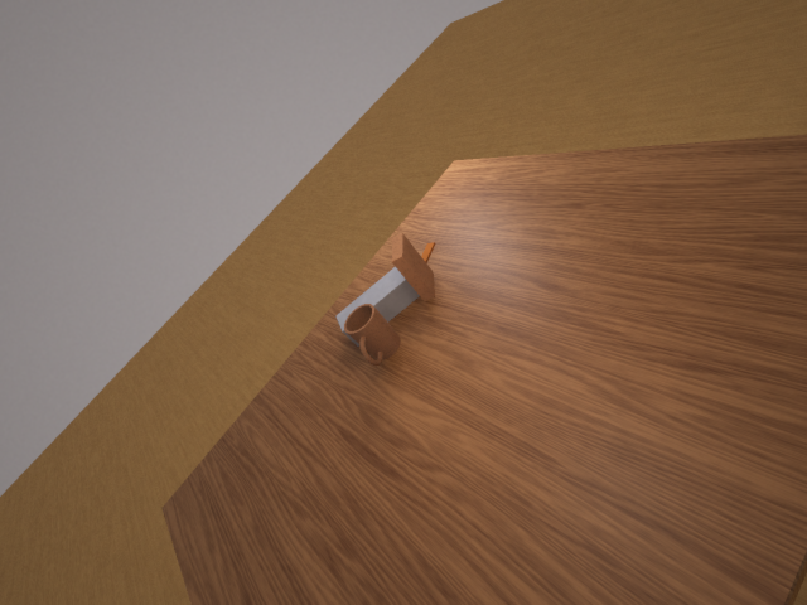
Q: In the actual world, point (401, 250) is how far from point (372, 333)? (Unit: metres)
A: 0.171
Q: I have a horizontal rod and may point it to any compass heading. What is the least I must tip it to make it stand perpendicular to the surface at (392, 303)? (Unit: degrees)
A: 0
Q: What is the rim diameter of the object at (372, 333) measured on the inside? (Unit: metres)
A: 0.062
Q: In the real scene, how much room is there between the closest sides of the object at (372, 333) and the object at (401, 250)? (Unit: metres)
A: 0.085
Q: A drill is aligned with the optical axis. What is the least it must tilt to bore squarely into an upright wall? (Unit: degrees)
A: 34
